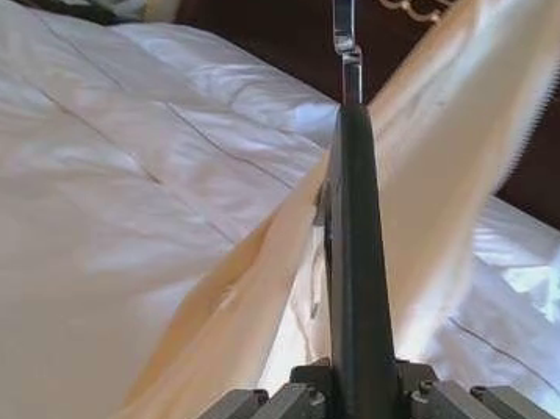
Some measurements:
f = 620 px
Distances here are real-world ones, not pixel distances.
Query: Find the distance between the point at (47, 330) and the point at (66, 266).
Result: 13.2 centimetres
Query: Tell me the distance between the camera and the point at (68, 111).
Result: 130.6 centimetres
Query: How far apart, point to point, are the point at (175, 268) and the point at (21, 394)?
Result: 32.7 centimetres
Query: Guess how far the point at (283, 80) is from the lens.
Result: 207.4 centimetres
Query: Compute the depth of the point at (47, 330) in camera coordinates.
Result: 71.5 centimetres
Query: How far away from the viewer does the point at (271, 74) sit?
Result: 209.9 centimetres
